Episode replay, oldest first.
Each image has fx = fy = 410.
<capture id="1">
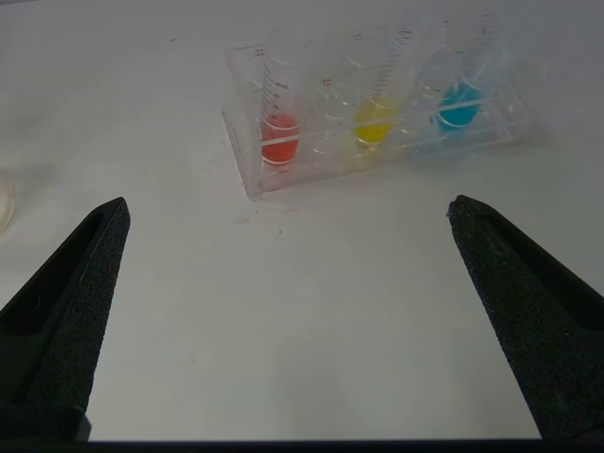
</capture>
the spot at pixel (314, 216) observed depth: 31.9 cm.
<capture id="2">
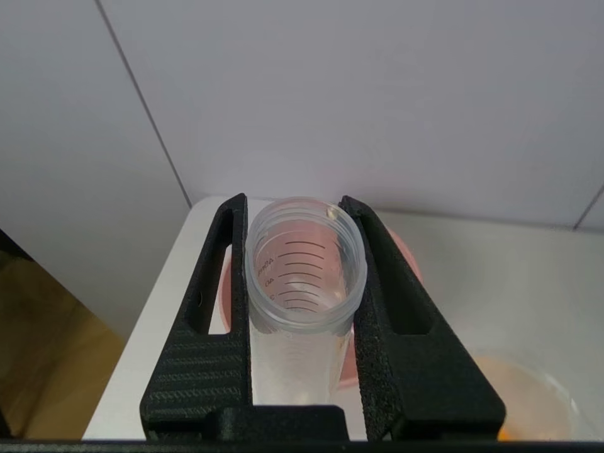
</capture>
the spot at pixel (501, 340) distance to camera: 34.8 cm.
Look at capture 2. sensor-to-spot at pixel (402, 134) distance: 35.5 cm.
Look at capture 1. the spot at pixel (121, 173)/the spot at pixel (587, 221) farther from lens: The spot at pixel (587, 221).
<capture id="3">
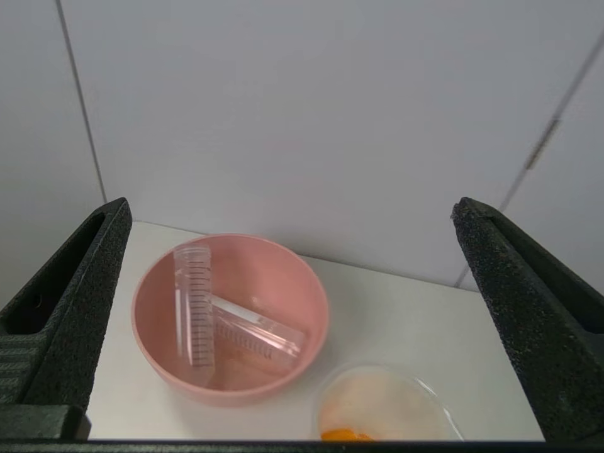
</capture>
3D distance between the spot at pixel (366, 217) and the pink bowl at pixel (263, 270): 11.9 cm.
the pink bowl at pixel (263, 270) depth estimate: 37.3 cm.
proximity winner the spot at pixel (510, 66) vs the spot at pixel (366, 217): The spot at pixel (510, 66).
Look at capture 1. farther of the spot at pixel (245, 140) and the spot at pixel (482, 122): The spot at pixel (482, 122).
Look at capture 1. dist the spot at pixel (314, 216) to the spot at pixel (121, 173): 15.5 cm.
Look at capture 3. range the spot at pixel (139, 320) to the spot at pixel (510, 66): 32.9 cm.
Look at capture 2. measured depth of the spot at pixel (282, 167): 41.3 cm.
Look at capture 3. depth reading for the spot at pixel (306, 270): 34.5 cm.
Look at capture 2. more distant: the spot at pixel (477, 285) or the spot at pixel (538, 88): The spot at pixel (477, 285).
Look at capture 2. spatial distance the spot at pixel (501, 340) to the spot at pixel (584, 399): 6.2 cm.
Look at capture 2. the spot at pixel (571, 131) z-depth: 32.5 cm.
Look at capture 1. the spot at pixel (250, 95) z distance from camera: 35.6 cm.
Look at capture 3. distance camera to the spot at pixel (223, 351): 35.2 cm.
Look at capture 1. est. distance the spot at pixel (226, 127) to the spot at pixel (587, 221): 31.0 cm.
